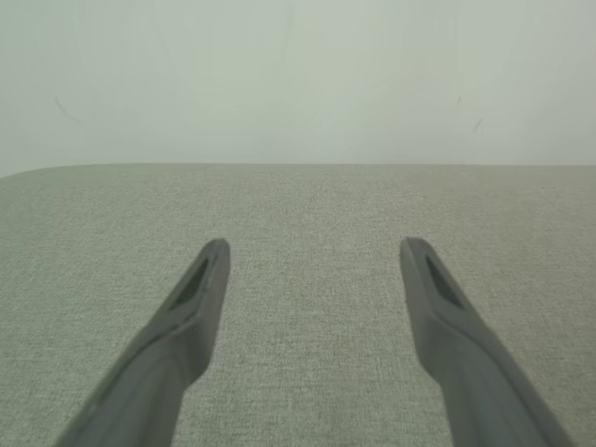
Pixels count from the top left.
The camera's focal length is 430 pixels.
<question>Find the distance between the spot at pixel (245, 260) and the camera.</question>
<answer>Approximately 299 mm.</answer>
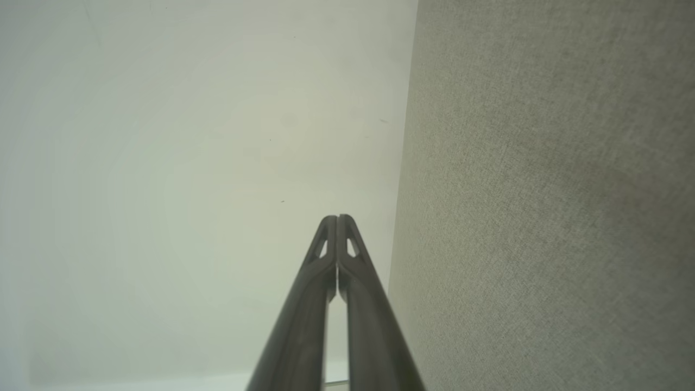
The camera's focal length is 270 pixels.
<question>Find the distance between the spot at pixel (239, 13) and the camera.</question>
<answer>Approximately 426 mm.</answer>
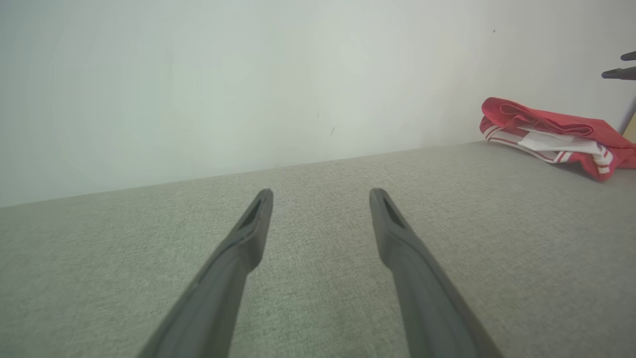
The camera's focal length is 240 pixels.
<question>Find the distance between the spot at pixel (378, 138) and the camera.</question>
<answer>Approximately 558 mm.</answer>
